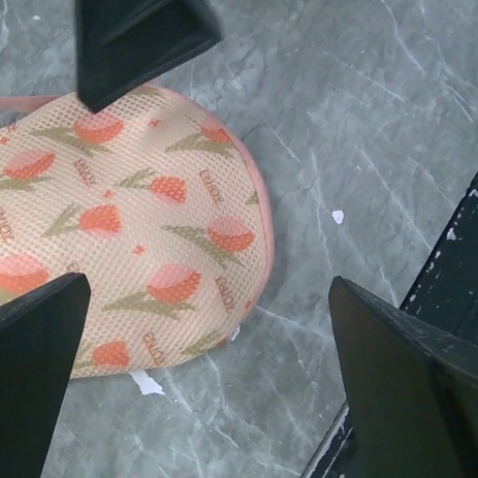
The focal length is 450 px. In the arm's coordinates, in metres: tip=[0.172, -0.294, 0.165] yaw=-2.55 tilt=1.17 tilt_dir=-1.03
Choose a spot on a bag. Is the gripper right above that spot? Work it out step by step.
Bag: at (116, 194)
Going straight down, the gripper lands at: (194, 316)
Offset right in the image: about -0.047 m
Offset up in the image: about 0.068 m
Image right, in the arm's axes = (cos(yaw), sin(yaw)) = (cos(-2.55), sin(-2.55)) = (-0.830, -0.558)
Image up, in the arm's axes = (-sin(yaw), cos(yaw)) = (0.558, -0.830)
Move = offset right * image right + offset up * image up = -0.047 * (-0.830, -0.558) + 0.068 * (0.558, -0.830) = (0.077, -0.030) m
Goal = tip + move = (0.172, -0.294) + (0.077, -0.030) = (0.249, -0.324) m
Length of the move = sqrt(0.077^2 + (-0.030)^2) = 0.083 m
Lined up (within 0.02 m)? 0.083 >= 0.02, so no
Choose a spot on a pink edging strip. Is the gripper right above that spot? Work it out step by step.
Pink edging strip: at (253, 168)
Going straight down, the gripper lands at: (194, 316)
Offset right in the image: about 0.035 m
Offset up in the image: about 0.092 m
Image right, in the arm's axes = (cos(yaw), sin(yaw)) = (cos(-2.55), sin(-2.55)) = (-0.830, -0.558)
Image up, in the arm's axes = (-sin(yaw), cos(yaw)) = (0.558, -0.830)
Move = offset right * image right + offset up * image up = 0.035 * (-0.830, -0.558) + 0.092 * (0.558, -0.830) = (0.022, -0.096) m
Goal = tip + move = (0.172, -0.294) + (0.022, -0.096) = (0.194, -0.390) m
Length of the move = sqrt(0.022^2 + (-0.096)^2) = 0.098 m
Lined up (within 0.02 m)? 0.098 >= 0.02, so no
